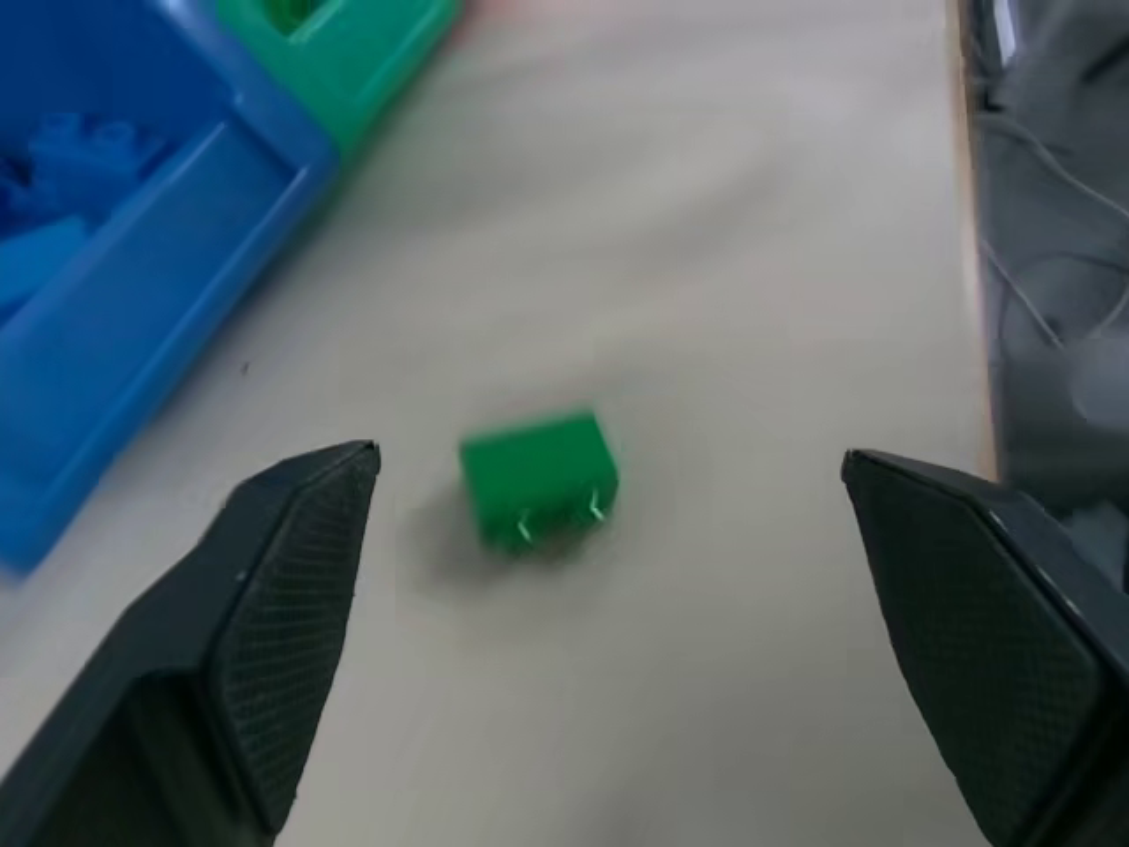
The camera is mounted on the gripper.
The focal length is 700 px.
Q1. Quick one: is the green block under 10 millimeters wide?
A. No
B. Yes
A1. A. No

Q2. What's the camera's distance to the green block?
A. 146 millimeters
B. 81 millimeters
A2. A. 146 millimeters

